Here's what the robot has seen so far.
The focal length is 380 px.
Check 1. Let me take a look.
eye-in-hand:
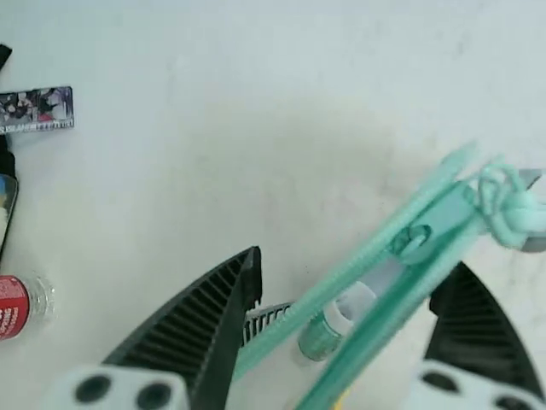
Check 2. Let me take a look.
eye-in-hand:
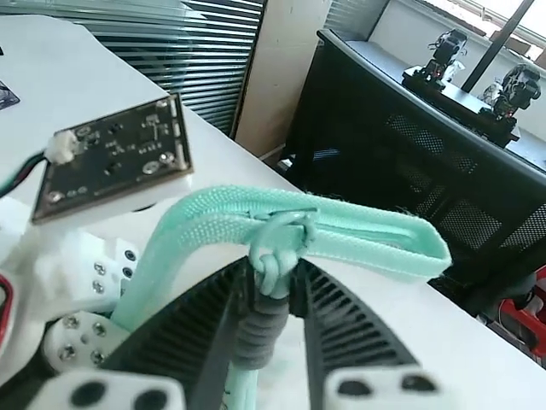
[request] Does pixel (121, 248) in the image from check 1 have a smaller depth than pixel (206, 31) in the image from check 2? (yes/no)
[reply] yes
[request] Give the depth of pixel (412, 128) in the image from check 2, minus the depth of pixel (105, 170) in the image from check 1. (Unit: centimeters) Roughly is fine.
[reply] 16 cm
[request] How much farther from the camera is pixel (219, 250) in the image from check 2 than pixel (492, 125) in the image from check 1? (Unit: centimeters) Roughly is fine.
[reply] 13 cm
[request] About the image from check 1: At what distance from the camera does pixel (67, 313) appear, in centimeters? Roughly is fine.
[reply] 40 cm
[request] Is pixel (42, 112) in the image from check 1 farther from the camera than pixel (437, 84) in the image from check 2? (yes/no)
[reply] no
